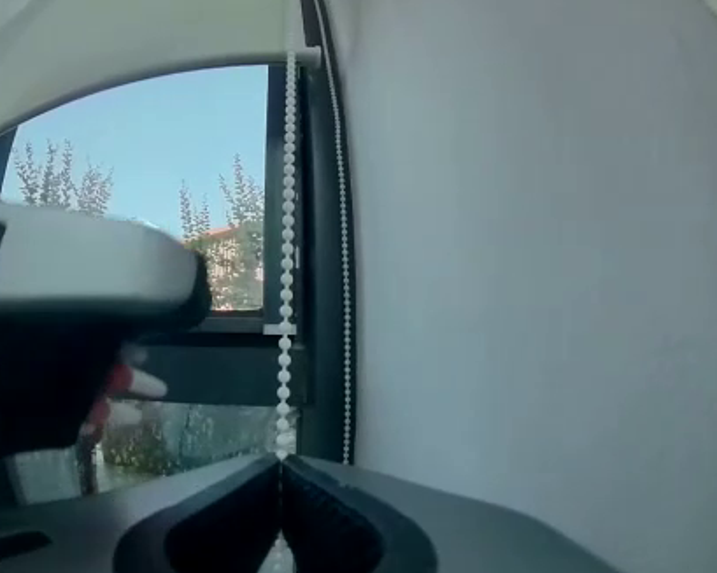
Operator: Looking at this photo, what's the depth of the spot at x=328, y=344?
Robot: Roughly 21.2 cm
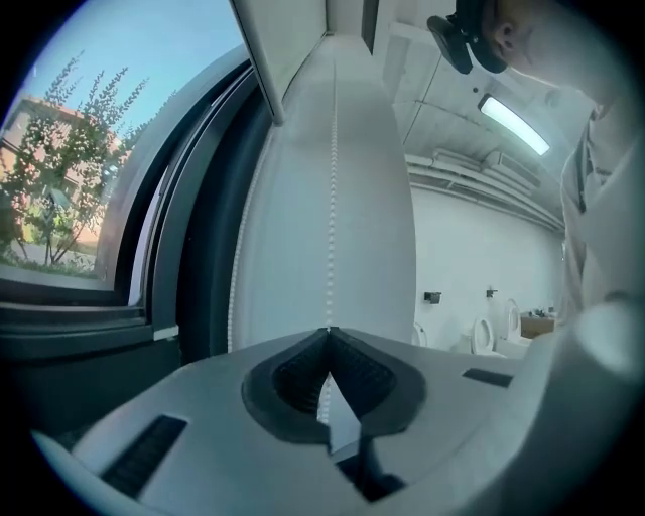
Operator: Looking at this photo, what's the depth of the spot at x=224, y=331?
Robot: Roughly 15.5 cm
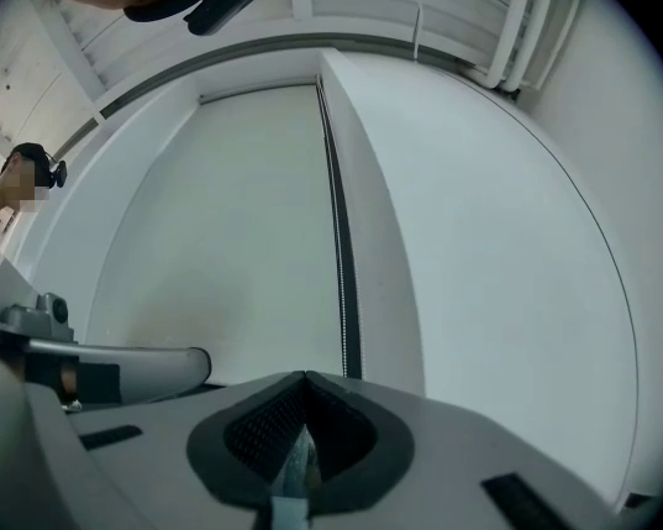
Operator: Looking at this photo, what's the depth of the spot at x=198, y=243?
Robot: Roughly 38.1 cm
